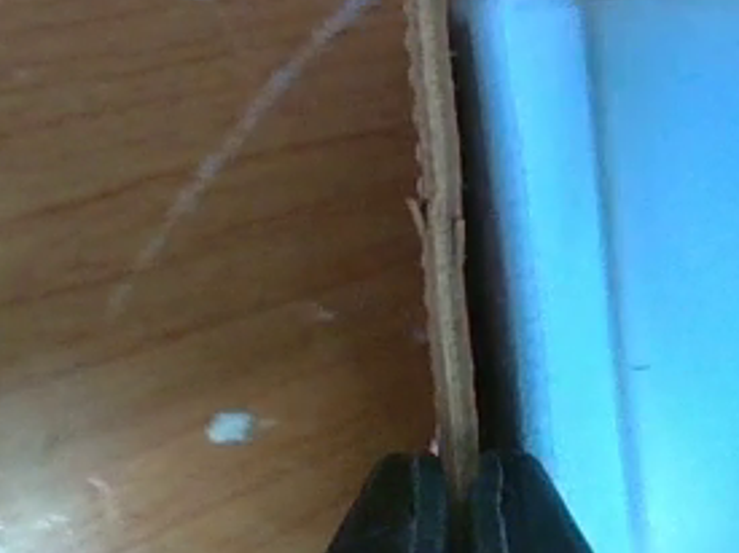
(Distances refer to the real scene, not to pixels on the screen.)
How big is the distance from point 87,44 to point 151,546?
60mm

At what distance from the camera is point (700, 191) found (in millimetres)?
116

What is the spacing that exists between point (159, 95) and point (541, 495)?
6.8cm

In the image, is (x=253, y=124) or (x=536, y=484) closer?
(x=536, y=484)

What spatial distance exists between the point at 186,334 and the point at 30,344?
0.060ft

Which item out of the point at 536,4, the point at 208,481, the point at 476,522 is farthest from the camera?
the point at 208,481

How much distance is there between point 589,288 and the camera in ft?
0.397

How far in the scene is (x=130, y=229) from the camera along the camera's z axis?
0.125m

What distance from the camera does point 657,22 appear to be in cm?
11.5

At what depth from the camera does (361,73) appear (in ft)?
0.456

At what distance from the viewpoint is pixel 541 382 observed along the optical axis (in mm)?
118

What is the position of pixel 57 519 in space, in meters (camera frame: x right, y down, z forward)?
(-0.035, 0.027, 0.126)

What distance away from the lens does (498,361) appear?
12.1cm

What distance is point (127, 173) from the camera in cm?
12.4

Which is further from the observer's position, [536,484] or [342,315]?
[342,315]

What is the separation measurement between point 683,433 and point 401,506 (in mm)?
53

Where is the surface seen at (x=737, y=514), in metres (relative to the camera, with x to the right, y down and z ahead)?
(0.043, 0.027, 0.124)

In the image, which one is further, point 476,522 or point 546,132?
point 546,132

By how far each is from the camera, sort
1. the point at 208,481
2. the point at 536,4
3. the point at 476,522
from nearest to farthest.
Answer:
the point at 476,522
the point at 536,4
the point at 208,481

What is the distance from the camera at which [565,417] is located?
120mm

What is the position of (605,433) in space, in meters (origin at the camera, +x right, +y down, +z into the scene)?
(0.028, 0.018, 0.124)

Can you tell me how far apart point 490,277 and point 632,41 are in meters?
0.031

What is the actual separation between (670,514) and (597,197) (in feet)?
0.129
